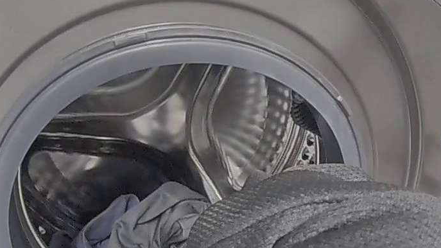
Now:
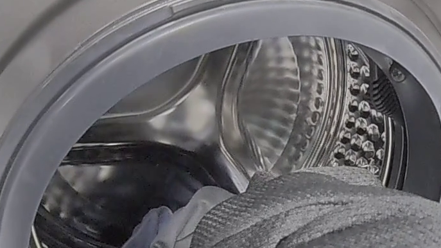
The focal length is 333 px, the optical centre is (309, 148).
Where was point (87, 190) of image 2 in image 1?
[74, 178]
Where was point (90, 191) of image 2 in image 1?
[76, 178]
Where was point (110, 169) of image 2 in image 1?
[96, 161]
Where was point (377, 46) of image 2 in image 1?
[267, 74]
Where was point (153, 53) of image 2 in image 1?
[105, 70]
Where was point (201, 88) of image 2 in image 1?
[177, 99]
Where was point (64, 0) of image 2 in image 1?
[56, 34]
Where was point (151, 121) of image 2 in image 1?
[132, 123]
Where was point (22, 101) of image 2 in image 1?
[26, 91]
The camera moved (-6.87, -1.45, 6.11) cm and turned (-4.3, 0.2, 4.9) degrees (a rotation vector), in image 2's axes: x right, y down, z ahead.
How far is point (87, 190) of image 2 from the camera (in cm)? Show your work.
Same point in image 1: (74, 178)
Lens distortion: too large to triangulate
Depth by eye ≈ 40.8 cm
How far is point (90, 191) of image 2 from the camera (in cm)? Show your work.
Same point in image 1: (76, 178)
Lens distortion: too large to triangulate
Depth by eye ≈ 41.0 cm
